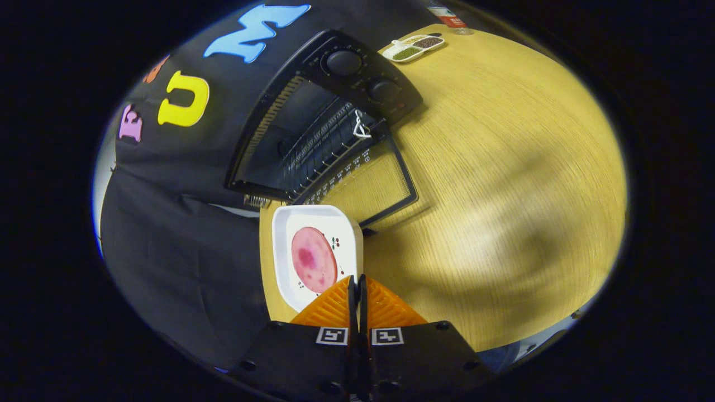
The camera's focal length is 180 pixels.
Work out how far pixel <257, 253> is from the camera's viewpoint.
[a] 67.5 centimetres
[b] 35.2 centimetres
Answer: a
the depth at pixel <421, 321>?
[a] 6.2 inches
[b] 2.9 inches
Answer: b
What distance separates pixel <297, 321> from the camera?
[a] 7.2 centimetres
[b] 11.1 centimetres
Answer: a
